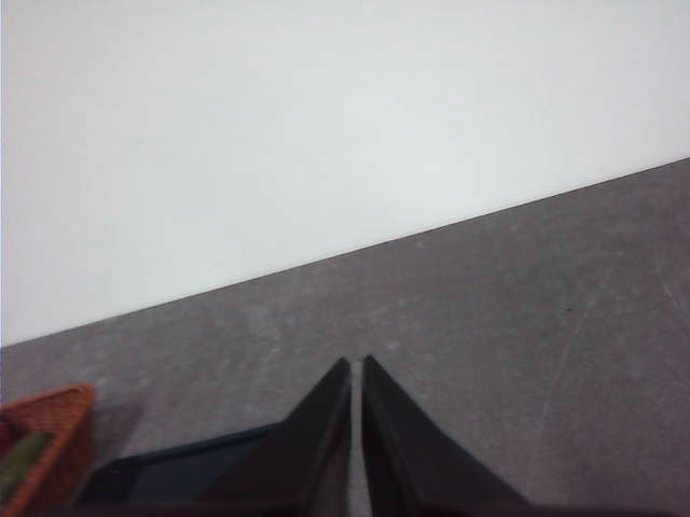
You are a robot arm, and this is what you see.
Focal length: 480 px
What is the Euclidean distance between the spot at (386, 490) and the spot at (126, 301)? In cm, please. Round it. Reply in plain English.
Estimated: 85 cm.
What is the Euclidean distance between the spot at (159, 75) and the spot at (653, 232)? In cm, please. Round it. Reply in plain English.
Estimated: 67 cm.
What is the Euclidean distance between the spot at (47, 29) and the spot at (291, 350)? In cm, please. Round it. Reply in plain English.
Estimated: 54 cm.
